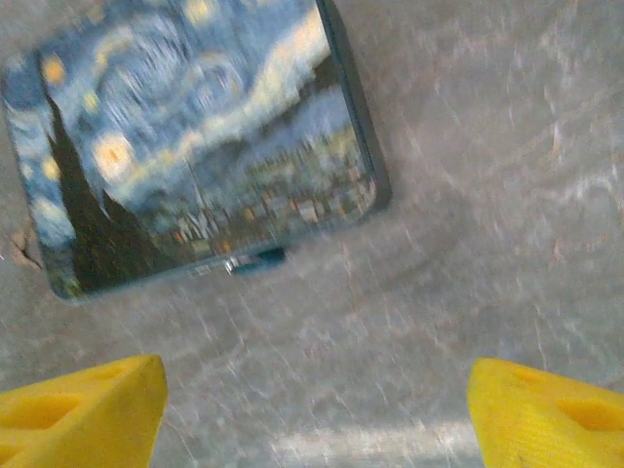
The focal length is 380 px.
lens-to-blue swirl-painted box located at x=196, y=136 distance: 0.162 metres.
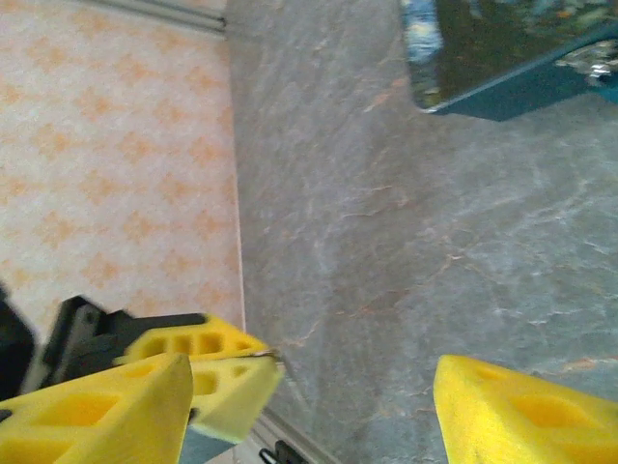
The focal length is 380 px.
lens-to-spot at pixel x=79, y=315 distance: 0.187 metres.
